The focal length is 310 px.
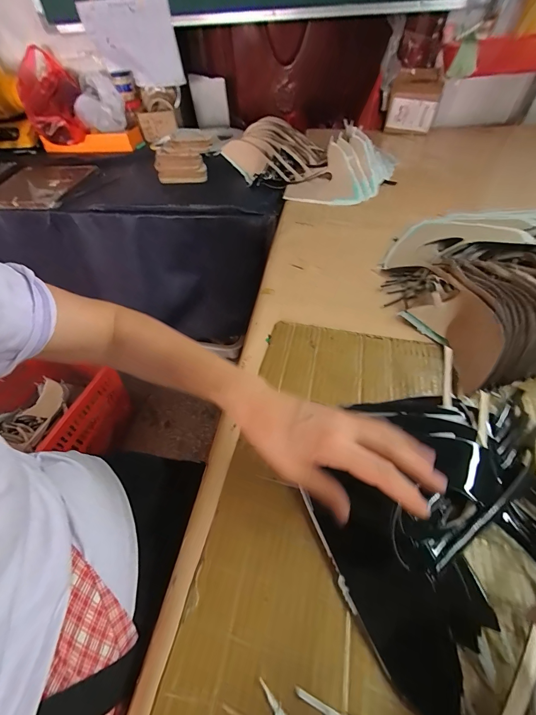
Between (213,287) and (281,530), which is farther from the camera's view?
(213,287)

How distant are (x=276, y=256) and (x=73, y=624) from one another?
0.55m

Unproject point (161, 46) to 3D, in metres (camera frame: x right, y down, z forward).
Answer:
(-0.337, -0.985, 0.971)

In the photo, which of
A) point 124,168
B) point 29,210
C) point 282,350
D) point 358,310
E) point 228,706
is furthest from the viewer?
point 124,168

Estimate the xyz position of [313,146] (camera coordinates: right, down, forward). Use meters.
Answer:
(0.125, -0.574, 0.835)

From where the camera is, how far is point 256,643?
0.24 metres

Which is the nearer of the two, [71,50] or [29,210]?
[29,210]

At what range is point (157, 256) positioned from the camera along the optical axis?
0.85 m

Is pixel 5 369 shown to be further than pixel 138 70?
No

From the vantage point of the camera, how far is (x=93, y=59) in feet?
3.41

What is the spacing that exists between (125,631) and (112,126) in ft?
4.60

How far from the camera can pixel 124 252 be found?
2.803 ft

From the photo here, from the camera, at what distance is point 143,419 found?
3.957 ft

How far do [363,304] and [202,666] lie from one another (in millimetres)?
464

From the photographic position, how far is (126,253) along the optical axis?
854mm

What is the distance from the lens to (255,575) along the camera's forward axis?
0.27 metres

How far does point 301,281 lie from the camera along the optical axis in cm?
53.8

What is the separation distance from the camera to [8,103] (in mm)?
1118

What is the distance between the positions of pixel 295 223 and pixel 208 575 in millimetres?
625

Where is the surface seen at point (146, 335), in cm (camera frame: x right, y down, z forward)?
(-12.7, -2.3, 32.1)

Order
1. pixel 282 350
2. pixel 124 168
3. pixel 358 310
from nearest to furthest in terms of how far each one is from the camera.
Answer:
pixel 282 350
pixel 358 310
pixel 124 168

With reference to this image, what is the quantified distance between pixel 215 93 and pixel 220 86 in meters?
0.05

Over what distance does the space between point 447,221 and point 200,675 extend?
746 millimetres
